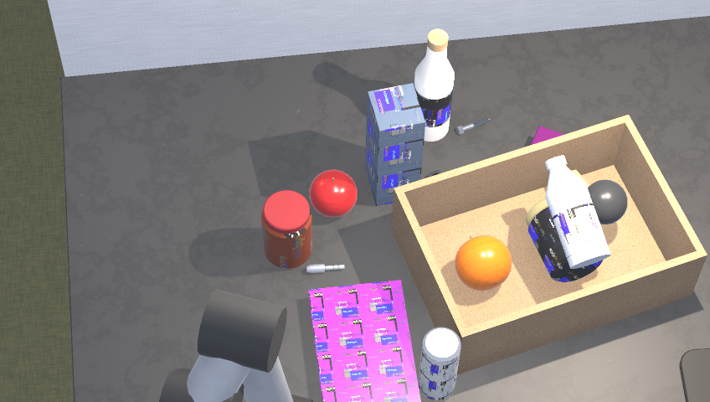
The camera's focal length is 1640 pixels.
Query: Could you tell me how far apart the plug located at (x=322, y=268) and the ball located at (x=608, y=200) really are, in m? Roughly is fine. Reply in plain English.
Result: Roughly 0.4 m.
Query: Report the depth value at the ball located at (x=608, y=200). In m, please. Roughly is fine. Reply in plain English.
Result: About 2.4 m from the camera.
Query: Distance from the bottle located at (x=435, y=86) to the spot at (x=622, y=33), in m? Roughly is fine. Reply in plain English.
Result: Just about 0.4 m.
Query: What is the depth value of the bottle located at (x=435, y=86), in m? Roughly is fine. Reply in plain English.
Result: Close to 2.5 m.
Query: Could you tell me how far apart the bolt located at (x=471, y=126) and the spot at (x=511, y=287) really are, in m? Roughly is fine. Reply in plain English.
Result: Roughly 0.3 m.
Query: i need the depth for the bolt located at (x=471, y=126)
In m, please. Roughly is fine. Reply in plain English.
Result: Maybe 2.6 m.
